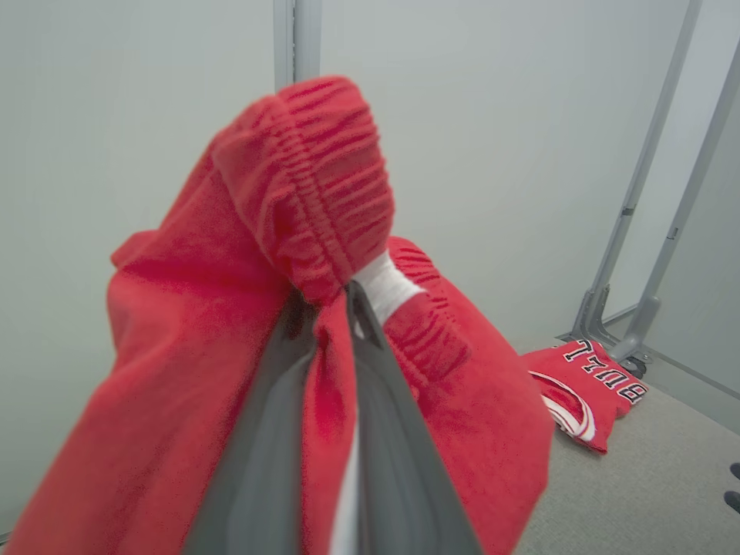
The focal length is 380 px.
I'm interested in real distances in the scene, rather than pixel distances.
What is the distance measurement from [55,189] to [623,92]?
4.002 feet

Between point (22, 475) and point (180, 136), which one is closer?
point (180, 136)

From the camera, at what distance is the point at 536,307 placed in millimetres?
1179

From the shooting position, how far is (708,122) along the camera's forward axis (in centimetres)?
103.1

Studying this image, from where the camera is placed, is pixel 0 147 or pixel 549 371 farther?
pixel 549 371

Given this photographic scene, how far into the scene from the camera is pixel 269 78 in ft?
1.726

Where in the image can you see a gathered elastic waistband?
[307,177]

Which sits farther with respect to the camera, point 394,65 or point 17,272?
point 394,65

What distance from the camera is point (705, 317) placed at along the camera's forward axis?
3.584 ft

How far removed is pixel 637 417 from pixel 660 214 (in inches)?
33.54

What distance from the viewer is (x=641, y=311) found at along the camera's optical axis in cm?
122.0

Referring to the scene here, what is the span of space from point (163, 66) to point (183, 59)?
26 mm

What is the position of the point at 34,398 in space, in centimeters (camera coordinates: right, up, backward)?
(-50.5, -18.4, -51.8)

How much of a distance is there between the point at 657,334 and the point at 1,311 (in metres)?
1.557

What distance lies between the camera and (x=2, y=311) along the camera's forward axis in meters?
0.453

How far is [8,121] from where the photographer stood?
1.253ft

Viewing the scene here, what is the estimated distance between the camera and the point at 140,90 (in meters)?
0.444

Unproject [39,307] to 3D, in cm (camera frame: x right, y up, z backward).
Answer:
(-45.6, -4.3, -47.6)
